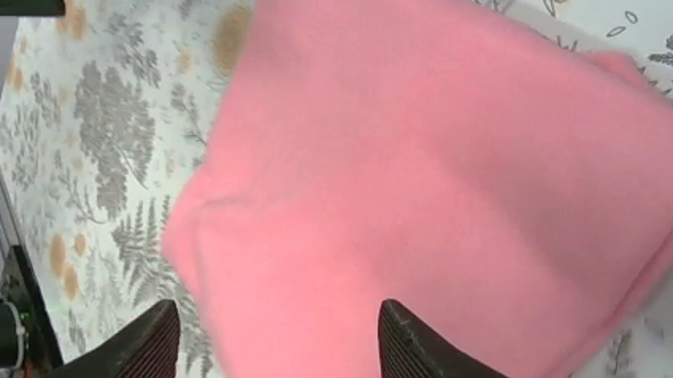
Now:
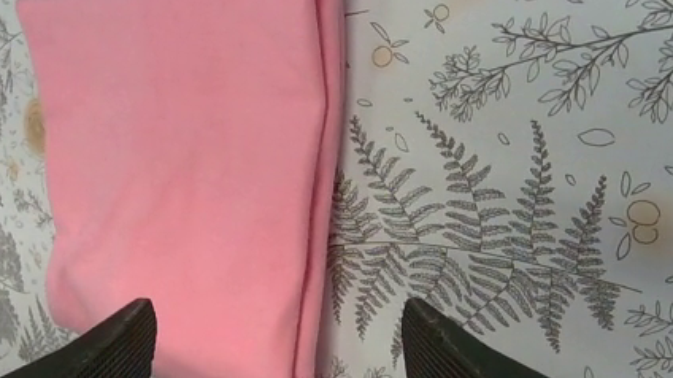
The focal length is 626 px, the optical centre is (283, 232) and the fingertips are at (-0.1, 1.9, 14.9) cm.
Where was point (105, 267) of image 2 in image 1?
[237, 264]
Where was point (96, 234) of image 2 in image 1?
[243, 220]
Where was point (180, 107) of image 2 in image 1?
[414, 172]
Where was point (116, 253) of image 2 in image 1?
[256, 261]
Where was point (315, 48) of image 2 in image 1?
[647, 254]
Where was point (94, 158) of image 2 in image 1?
[280, 139]
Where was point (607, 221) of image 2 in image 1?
out of view
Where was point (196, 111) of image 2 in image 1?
[431, 193]
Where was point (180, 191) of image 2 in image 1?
[366, 262]
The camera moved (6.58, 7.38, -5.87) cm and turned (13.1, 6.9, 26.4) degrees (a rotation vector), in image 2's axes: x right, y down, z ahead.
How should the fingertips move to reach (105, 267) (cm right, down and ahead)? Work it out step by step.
Match in image 1: (237, 264)
Lens distortion: small
Without the rotation = (237, 264) rotated by (-13.1, -6.9, -26.4) degrees = (213, 445)
Disparity in y = 445 - 267 = 178 px
Pixels from centre = 445 - 232 = 213 px
Depth = (focal length * move down - pixels from centre * move ahead) / disparity = (626 * 7.38 - 213 * (-5.87)) / 178 = (4619.88 - (-1250.31)) / 178 = 5870.19 / 178 = 33.0 cm
Right of the camera = (x - centre x) * depth / focal length = (105 - 283) * 33.0 / 626 = -9.4 cm
Down from the camera = (y - centre y) * depth / focal length = (267 - 232) * 33.0 / 626 = 1.8 cm
Offset = (right, down, depth) - fingertips = (-9.4, 1.8, 33.0) - (-0.1, 1.9, 14.9) = (-9.3, -0.1, 18.1) cm
Between the fingers? no
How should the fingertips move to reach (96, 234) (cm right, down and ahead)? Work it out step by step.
Match in image 1: (243, 220)
Lens distortion: small
Without the rotation = (243, 220) rotated by (-13.1, -6.9, -26.4) degrees = (199, 399)
Disparity in y = 399 - 234 = 165 px
Pixels from centre = 399 - 232 = 167 px
Depth = (focal length * move down - pixels from centre * move ahead) / disparity = (626 * 7.38 - 167 * (-5.87)) / 165 = (4619.88 - (-980.29)) / 165 = 5600.17 / 165 = 33.9 cm
Right of the camera = (x - centre x) * depth / focal length = (96 - 283) * 33.9 / 626 = -10.1 cm
Down from the camera = (y - centre y) * depth / focal length = (234 - 232) * 33.9 / 626 = 0.1 cm
Offset = (right, down, depth) - fingertips = (-10.1, 0.1, 33.9) - (-0.1, 1.9, 14.9) = (-10.0, -1.8, 19.0) cm
Between the fingers? no
